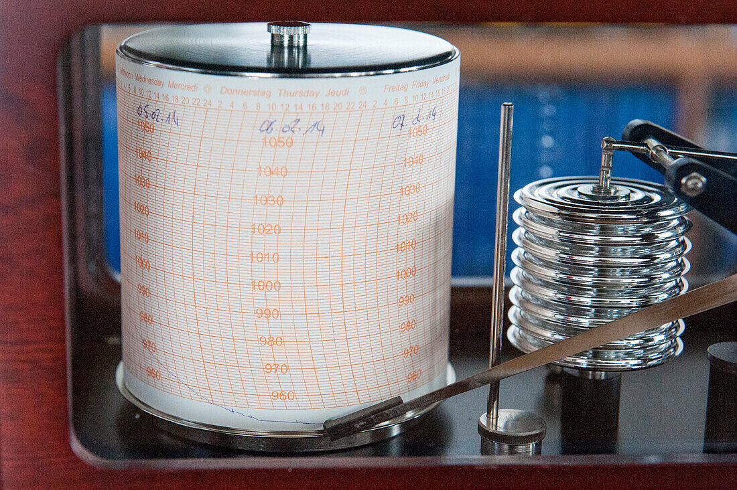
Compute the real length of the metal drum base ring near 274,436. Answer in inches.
3 in
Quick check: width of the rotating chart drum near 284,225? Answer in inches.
3 in
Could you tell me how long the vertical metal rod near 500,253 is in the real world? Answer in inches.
4 in
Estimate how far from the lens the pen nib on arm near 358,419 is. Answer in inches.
14 in
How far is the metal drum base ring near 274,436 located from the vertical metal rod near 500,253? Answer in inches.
3 in
